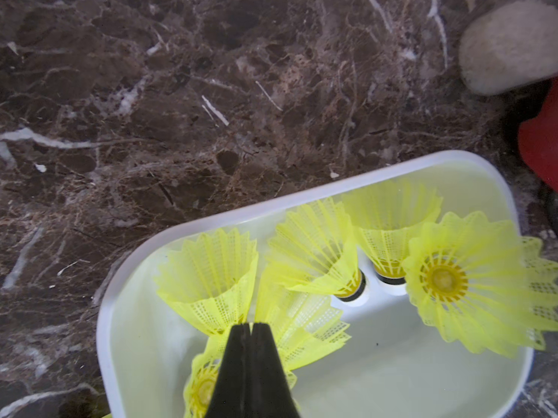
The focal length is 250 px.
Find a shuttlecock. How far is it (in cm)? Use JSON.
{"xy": [484, 291], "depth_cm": 15.0}
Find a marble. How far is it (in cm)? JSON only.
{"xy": [110, 103], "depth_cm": 17.0}
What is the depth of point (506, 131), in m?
0.235
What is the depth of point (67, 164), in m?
0.166
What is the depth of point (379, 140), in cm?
21.0
